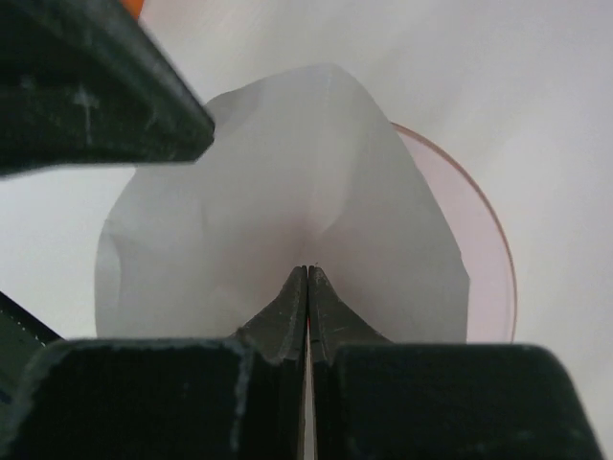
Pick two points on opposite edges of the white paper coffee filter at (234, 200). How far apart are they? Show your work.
Real span ≈ 27.1 cm
Endpoints: (119, 199), (436, 204)
Span in the image = √((436 − 119)² + (204 − 199)²) = 317 px
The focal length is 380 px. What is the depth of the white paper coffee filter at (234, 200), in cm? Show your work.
Depth = focal length × real span ÷ span in the image = 380 × 27.1 ÷ 317 = 32.5 cm
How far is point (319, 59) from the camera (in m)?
0.314
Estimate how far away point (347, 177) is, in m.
0.316
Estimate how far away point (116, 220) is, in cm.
31.7
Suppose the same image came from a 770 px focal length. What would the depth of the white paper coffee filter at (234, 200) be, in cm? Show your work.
Depth = focal length × real span ÷ span in the image = 770 × 27.1 ÷ 317 = 65.8 cm
